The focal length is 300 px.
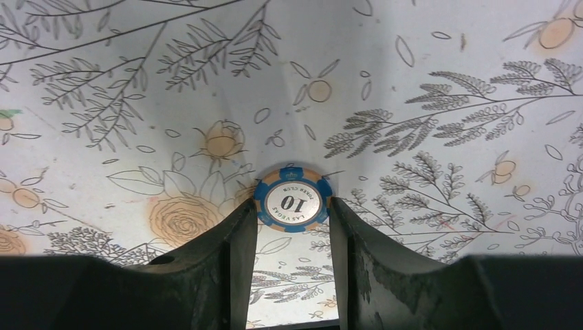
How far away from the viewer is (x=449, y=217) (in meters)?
0.159

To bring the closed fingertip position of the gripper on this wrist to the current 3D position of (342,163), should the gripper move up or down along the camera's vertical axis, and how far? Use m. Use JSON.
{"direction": "up", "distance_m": 0.020}

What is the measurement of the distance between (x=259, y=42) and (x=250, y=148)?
0.045m

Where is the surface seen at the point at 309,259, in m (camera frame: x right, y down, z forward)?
(0.009, 0.054, 0.175)

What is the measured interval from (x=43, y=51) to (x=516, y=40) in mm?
175

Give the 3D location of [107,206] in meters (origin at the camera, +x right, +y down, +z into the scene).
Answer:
(-0.094, 0.019, 0.149)

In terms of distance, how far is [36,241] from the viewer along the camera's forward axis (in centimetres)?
16.1

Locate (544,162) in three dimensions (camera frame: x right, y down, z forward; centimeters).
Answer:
(12.0, -0.3, 14.1)

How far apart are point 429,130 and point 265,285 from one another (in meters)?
0.132

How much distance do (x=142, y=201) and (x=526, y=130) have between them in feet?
0.601

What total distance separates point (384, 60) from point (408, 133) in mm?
35

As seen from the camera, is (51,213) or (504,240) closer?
(51,213)

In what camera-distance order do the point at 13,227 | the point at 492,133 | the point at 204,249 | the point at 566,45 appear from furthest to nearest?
1. the point at 13,227
2. the point at 492,133
3. the point at 566,45
4. the point at 204,249

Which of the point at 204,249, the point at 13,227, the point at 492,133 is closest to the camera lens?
the point at 204,249

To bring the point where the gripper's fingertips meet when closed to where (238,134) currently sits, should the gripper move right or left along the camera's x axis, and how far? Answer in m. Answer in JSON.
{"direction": "left", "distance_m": 0.023}

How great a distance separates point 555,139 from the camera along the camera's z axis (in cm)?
13.4

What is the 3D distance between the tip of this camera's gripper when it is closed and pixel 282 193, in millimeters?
11

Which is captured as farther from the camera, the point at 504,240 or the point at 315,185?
the point at 504,240

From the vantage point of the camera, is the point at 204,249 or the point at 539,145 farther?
the point at 539,145

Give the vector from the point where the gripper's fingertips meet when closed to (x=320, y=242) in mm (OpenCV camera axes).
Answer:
(15, 23, 18)

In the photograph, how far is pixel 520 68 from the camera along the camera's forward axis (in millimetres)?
116

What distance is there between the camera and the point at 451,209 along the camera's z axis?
15.6 centimetres

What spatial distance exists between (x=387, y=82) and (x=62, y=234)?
0.595 feet

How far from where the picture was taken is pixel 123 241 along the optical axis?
6.41 inches

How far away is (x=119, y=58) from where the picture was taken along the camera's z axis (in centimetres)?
11.0

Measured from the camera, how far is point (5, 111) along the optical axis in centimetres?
12.0

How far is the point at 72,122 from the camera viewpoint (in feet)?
0.404
